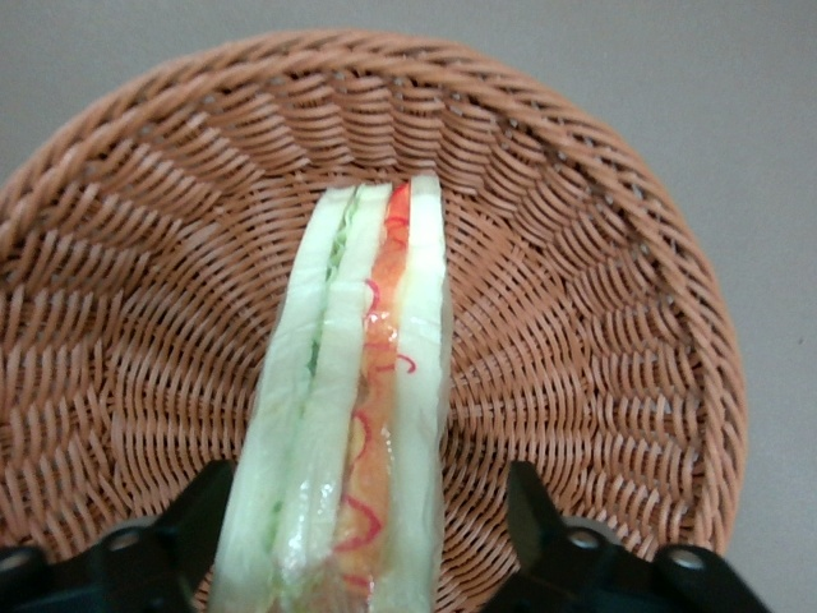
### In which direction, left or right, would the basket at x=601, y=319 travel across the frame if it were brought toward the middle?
left

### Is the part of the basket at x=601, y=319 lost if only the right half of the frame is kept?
no

